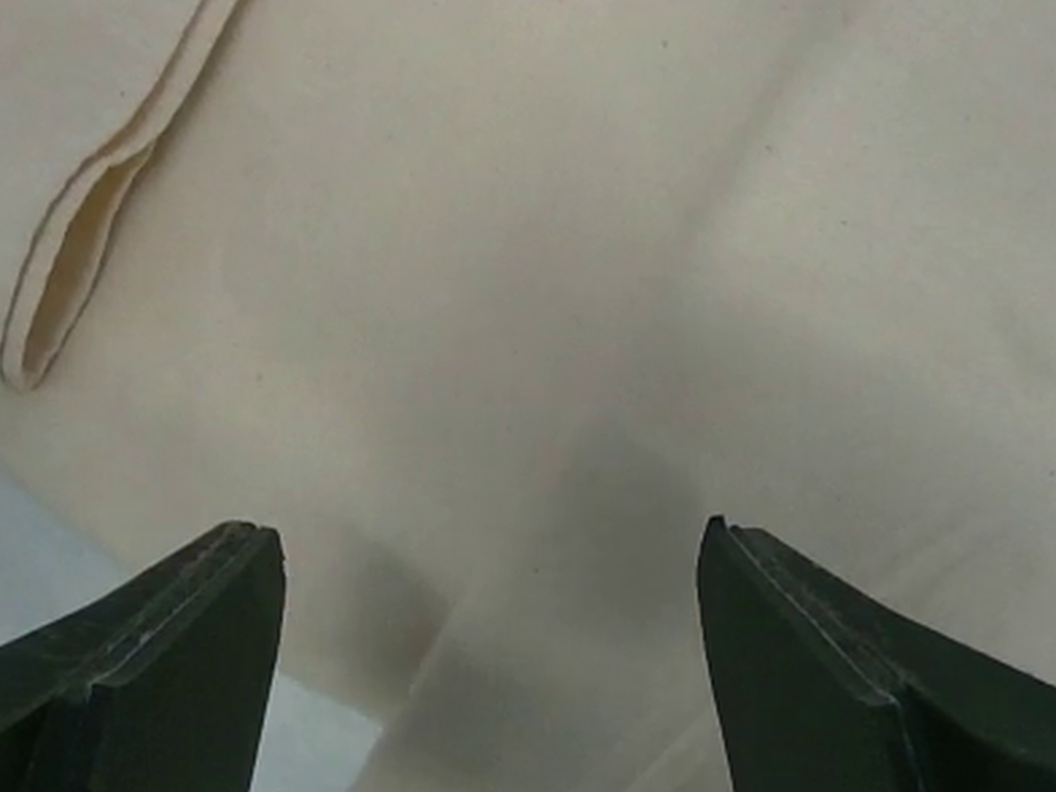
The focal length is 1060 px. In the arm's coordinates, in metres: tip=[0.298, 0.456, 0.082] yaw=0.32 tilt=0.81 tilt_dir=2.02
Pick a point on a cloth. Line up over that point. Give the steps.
Cloth: pixel (712, 82)
Going straight down, the gripper lands at: (518, 470)
Offset right in the picture ~ 0.037 m
Offset up in the picture ~ 0.077 m
Picture right, in the arm's axes = (cos(yaw), sin(yaw)) = (cos(0.32), sin(0.32)) = (0.949, 0.315)
Picture up, in the arm's axes = (-sin(yaw), cos(yaw)) = (-0.315, 0.949)
Move = offset right * picture right + offset up * picture up = 0.037 * (0.949, 0.315) + 0.077 * (-0.315, 0.949) = (0.011, 0.085) m
New position = tip + move = (0.298, 0.456) + (0.011, 0.085) = (0.309, 0.541) m
Length of the move = sqrt(0.011**2 + 0.085**2) = 0.086 m
Lined up before moving (within 0.02 m)? 0.086 >= 0.02, so no
